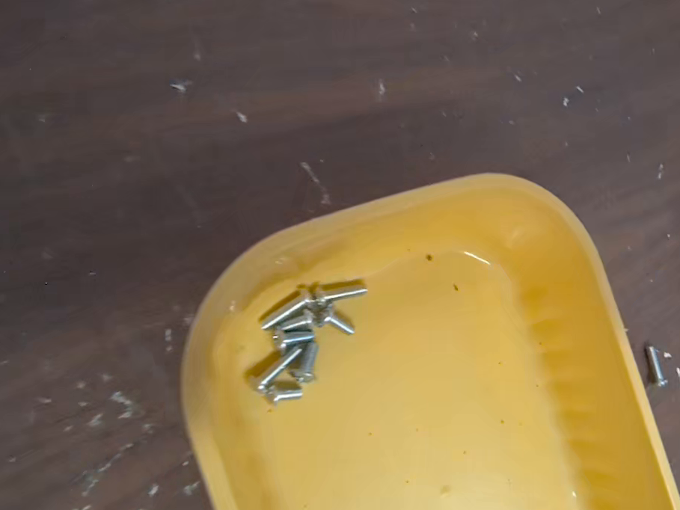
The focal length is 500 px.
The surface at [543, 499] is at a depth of 23.9 cm.
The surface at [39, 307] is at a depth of 22.9 cm.
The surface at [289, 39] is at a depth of 26.4 cm.
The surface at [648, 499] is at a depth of 19.7 cm.
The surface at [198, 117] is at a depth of 25.1 cm.
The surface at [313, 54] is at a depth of 26.5 cm.
